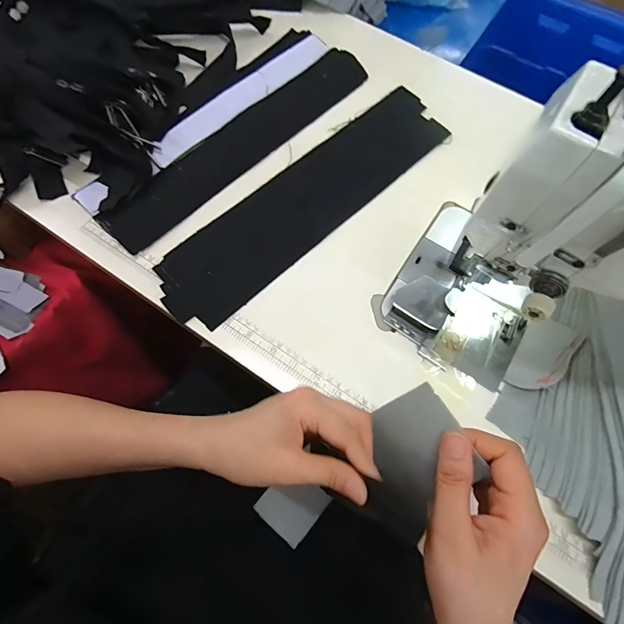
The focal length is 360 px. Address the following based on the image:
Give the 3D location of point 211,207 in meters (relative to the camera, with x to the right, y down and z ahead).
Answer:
(-0.118, -0.123, 0.419)

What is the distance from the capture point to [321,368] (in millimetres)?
359

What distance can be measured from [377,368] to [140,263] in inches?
10.96

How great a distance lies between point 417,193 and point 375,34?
29.1cm

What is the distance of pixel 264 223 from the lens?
41.0cm

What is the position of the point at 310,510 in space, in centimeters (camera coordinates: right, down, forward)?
(-0.2, 26.7, 48.6)

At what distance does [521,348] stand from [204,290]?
335 millimetres

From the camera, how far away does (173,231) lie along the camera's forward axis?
0.405 metres

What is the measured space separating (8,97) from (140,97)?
5.20 inches

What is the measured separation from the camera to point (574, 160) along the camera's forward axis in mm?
197

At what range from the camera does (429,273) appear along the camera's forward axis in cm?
40.3

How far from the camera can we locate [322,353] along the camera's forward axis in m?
0.366

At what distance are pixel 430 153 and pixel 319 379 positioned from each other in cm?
32.5

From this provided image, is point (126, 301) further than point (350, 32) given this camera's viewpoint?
Yes

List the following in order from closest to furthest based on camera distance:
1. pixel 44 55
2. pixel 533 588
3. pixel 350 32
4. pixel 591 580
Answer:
1. pixel 591 580
2. pixel 44 55
3. pixel 350 32
4. pixel 533 588

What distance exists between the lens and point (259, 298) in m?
0.383

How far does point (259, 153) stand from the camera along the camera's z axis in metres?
0.447

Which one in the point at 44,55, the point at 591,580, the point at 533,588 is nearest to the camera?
the point at 591,580

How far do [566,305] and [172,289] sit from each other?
419 millimetres

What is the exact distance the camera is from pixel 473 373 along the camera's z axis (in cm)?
36.2

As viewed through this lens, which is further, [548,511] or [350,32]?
[350,32]

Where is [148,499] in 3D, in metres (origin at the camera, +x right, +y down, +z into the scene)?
(-0.205, 0.235, 0.455)

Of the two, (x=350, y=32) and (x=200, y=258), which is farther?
(x=350, y=32)
